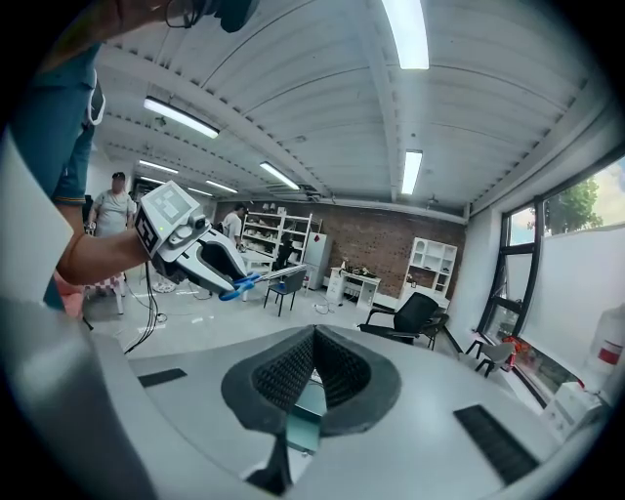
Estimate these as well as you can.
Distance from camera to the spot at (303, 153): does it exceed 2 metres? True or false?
True.
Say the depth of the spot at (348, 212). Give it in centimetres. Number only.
475.2
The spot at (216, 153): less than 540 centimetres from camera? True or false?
True.
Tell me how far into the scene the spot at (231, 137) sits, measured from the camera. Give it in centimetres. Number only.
254.2
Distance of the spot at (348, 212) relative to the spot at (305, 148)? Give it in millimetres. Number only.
2534
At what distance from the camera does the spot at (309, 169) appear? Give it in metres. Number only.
3.700
